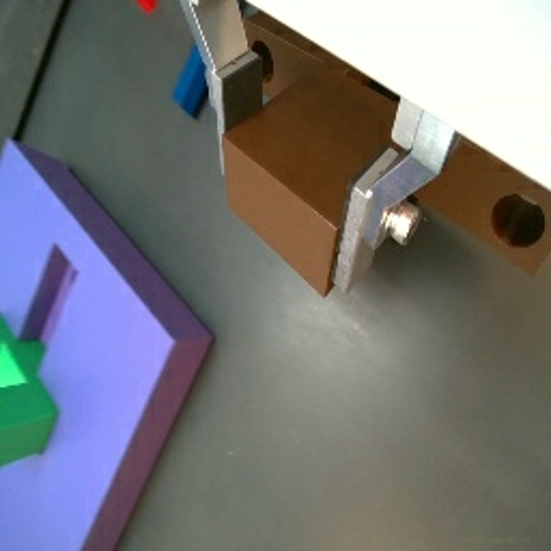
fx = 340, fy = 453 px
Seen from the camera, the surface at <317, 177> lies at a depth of 5.4 in.
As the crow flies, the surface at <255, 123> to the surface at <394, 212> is 3.0 in.
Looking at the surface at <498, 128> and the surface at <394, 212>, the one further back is the surface at <394, 212>.
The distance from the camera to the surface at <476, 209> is 6.3 in.
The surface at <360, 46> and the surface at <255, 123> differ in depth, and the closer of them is the surface at <360, 46>.
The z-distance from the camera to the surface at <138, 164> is 12.4 in.
